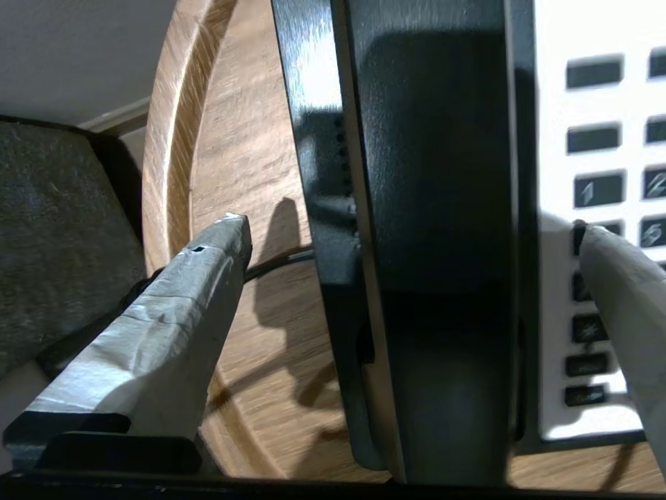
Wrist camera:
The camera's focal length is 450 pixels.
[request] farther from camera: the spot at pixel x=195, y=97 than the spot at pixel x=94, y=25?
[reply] no
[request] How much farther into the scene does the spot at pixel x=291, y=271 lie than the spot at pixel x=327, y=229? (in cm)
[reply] Approximately 4.9 cm.
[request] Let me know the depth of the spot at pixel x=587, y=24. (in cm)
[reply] Approximately 10.9 cm.
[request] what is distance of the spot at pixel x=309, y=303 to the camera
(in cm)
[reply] The depth is 18.3 cm.
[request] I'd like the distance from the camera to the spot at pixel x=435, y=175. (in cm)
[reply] Its depth is about 9.6 cm.
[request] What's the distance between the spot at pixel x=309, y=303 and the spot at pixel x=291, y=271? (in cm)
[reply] About 1.5 cm apart.
